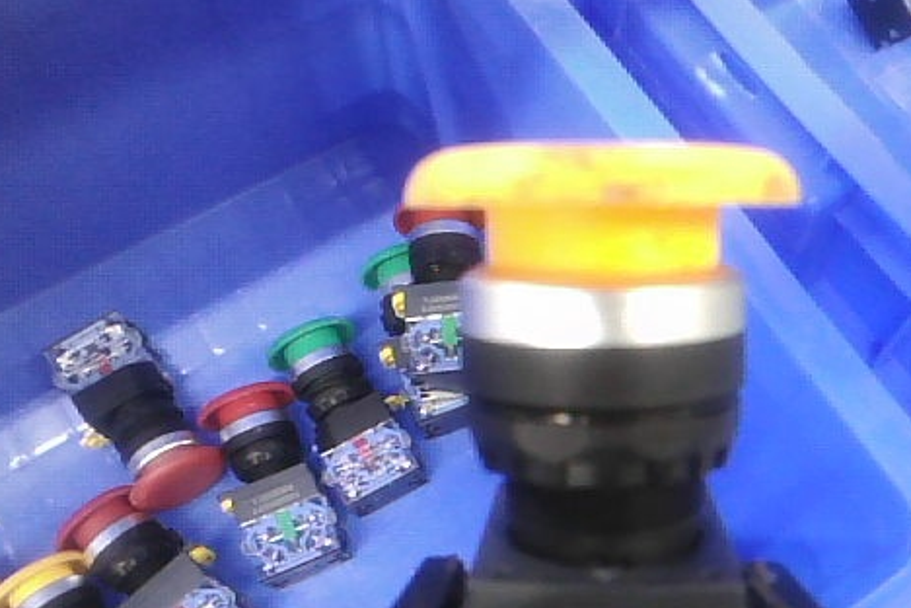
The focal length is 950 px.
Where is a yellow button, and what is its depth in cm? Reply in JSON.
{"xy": [581, 213], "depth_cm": 8.0}
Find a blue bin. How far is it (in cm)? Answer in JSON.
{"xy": [195, 154], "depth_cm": 40.6}
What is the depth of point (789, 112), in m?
0.29
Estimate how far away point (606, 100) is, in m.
0.28
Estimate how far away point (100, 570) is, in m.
0.36
